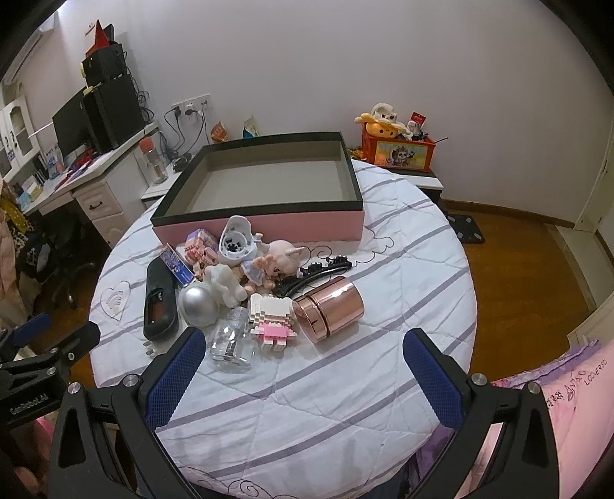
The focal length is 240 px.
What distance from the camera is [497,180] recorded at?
115.1 centimetres

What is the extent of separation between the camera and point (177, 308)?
0.785 feet

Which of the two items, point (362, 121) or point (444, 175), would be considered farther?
point (444, 175)

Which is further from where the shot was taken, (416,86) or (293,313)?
(416,86)

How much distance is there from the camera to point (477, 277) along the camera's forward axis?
3.464ft

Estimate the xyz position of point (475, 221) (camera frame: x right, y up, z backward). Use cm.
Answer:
(122.4, 29.8, -133.2)

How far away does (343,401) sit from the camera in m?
0.176

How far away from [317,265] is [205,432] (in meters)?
0.209

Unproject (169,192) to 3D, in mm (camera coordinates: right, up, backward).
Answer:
(-208, 111, -316)

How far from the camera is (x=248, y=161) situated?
0.443 meters

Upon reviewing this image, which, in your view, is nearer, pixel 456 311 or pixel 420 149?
pixel 456 311

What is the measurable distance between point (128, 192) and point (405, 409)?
50.00 inches

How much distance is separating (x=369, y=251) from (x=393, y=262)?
3.3cm

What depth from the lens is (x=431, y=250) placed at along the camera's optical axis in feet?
0.896

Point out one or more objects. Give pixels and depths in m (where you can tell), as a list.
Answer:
- clear glass bottle (230, 342)
- toy-filled orange box (397, 147): 0.910 m
- silver dome (198, 305): 0.215 m

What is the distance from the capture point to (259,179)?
401 mm

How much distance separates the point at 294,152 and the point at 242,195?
5.72 inches

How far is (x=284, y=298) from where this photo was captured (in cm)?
23.7
